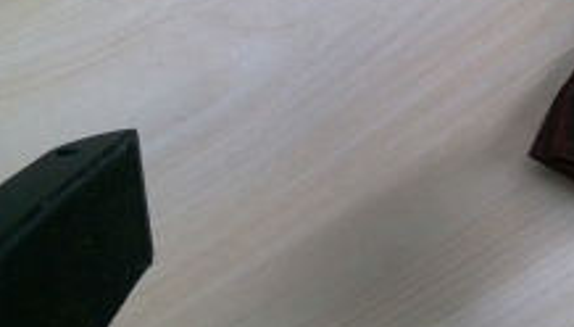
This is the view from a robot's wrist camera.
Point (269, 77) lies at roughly 161 mm from the camera.
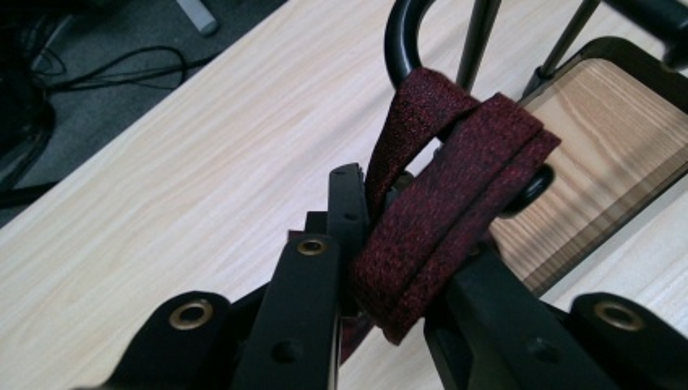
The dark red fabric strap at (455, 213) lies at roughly 70 mm from the camera.
